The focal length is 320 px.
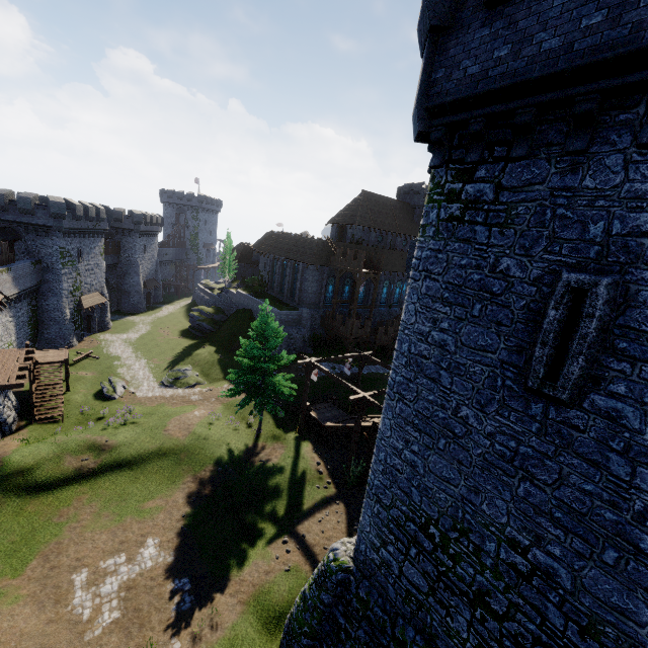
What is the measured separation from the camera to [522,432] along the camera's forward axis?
689cm

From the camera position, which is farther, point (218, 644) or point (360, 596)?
point (218, 644)

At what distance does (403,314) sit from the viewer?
372 inches

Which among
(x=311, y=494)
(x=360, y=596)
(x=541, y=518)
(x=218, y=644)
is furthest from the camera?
(x=311, y=494)

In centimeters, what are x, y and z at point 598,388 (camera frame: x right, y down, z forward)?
(497, 116, 586)

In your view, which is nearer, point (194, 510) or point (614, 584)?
point (614, 584)

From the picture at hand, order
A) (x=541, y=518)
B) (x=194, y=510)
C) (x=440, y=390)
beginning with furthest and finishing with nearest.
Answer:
(x=194, y=510)
(x=440, y=390)
(x=541, y=518)

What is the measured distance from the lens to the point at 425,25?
25.0 feet

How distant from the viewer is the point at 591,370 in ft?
19.3

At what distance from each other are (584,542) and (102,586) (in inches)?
748

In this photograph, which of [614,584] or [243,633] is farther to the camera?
[243,633]

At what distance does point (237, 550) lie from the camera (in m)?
17.3

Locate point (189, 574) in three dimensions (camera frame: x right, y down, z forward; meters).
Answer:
(-6.50, 12.14, 15.70)

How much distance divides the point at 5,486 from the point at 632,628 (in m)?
27.1

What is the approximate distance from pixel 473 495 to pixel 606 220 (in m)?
6.48

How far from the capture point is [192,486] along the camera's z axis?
21109 millimetres

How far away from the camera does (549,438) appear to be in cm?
651

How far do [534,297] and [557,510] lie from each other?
169 inches

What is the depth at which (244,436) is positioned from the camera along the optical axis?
26359 millimetres

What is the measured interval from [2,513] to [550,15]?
29.1 metres

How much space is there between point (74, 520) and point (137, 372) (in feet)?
66.2

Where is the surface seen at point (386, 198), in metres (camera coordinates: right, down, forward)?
(10.27, -20.62, 53.44)

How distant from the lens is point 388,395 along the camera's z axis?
10.0 m
